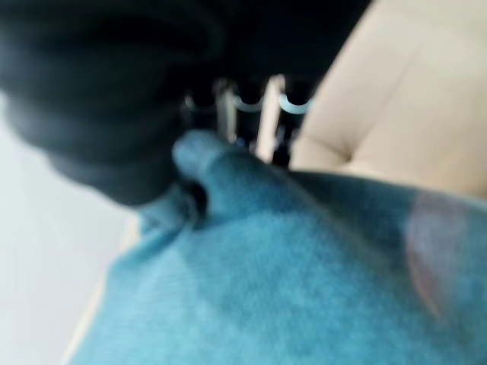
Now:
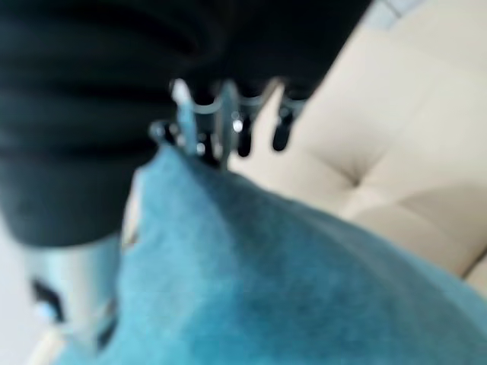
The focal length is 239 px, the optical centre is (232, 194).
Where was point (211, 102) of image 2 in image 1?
on the gripper
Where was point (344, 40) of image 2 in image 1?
on the gripper
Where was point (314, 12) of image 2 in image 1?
on the gripper
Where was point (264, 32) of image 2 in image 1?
on the gripper
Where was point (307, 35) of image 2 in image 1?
on the gripper
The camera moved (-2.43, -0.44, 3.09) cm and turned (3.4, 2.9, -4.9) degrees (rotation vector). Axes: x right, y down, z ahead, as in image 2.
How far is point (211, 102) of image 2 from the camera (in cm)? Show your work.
Same point in image 1: it moves with the camera, so can't triangulate
Depth: about 9.7 cm
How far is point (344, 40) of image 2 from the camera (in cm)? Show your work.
Same point in image 1: it moves with the camera, so can't triangulate
Depth: about 6.8 cm
